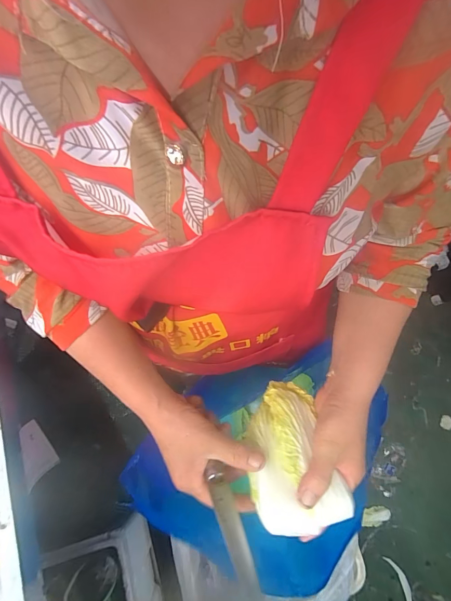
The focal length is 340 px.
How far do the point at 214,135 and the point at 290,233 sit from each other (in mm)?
71

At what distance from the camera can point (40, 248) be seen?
0.23 m

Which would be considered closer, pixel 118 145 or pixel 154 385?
pixel 118 145

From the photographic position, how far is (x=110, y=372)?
32.0 cm

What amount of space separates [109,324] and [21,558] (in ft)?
0.94

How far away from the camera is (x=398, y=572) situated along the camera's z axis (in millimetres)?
1056

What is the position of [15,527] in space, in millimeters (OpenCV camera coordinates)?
(-235, 254, 376)

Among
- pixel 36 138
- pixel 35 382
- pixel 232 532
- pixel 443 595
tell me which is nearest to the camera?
pixel 36 138

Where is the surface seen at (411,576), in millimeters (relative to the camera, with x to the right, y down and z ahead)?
(583, 869, 1053)

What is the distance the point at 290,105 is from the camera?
164 mm

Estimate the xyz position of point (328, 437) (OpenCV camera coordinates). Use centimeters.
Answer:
(9.7, 13.0, 31.8)

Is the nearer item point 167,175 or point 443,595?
point 167,175

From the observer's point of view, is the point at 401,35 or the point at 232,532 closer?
the point at 401,35

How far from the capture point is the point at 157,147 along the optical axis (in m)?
0.18

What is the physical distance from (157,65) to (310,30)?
6.9 centimetres

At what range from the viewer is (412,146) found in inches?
7.49

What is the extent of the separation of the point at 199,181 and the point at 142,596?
0.89 metres

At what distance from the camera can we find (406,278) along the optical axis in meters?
0.32

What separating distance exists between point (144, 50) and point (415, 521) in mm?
1419

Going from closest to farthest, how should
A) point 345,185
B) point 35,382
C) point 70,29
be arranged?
point 70,29 → point 345,185 → point 35,382

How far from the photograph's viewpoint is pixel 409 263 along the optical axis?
32.0 cm

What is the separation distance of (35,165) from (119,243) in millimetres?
62

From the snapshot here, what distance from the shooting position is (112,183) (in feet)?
0.62
